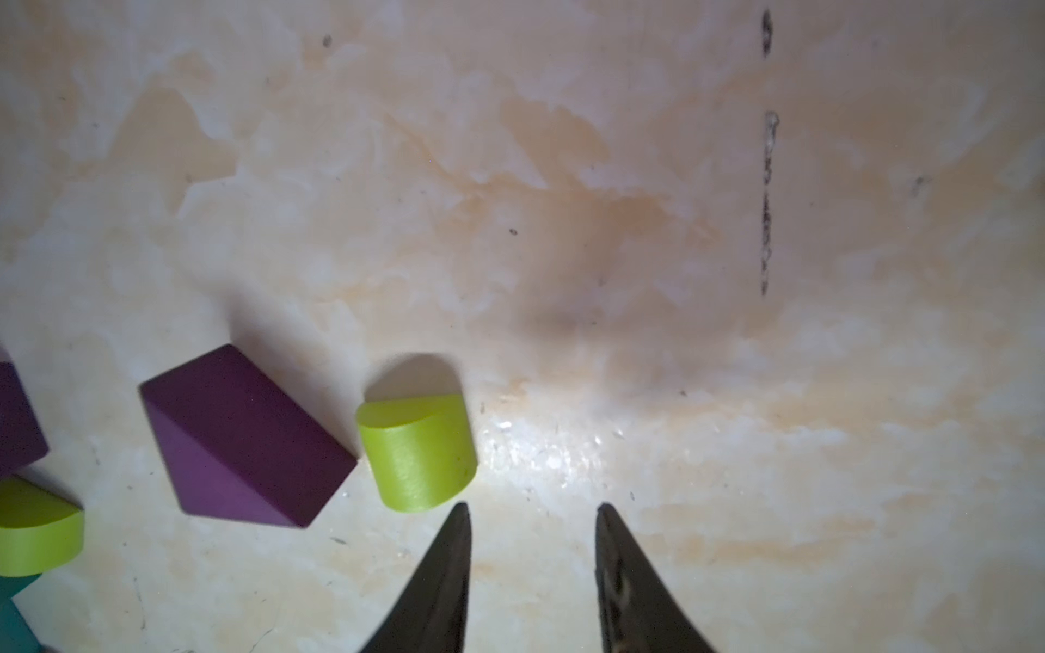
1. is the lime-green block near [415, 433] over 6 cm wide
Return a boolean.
False
